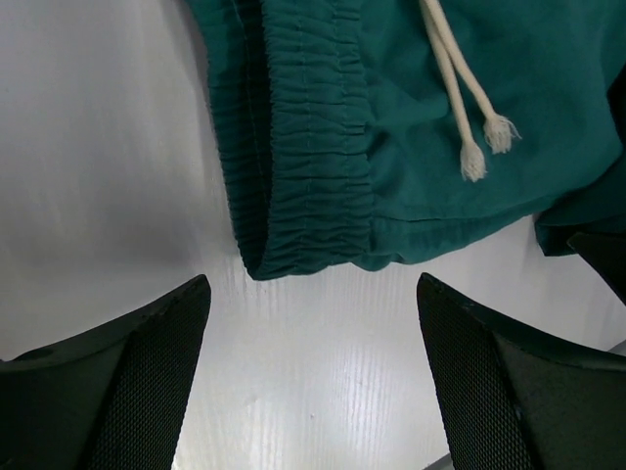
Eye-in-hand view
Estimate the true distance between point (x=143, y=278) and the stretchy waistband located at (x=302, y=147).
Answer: 7.8 centimeters
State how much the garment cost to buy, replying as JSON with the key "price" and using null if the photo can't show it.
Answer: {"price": null}
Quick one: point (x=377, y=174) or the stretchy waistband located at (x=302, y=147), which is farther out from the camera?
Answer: point (x=377, y=174)
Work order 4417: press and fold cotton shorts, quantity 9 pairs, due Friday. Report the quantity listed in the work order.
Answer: The work order lists a quantity of 9 pairs.
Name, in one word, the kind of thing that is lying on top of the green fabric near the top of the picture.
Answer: Drawstring
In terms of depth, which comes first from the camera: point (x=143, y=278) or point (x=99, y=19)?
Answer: point (x=99, y=19)
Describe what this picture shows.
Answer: A green garment with a gathered elastic band and pale cords lies on a light, smooth surface, with two dark gripper fingers at the bottom of the view.
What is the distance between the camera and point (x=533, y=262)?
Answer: 30.0 centimeters
